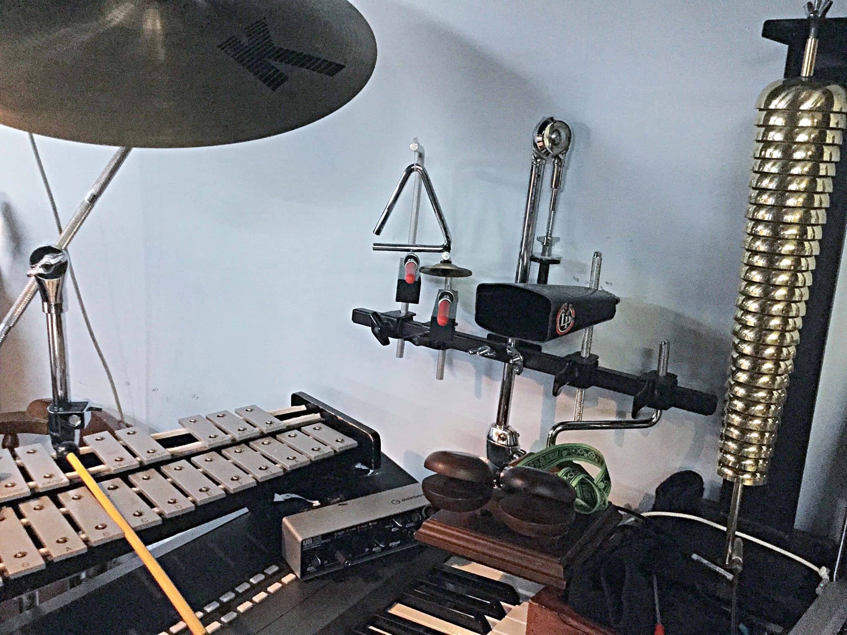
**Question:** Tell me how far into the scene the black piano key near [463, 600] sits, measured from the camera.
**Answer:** That's 3.3ft.

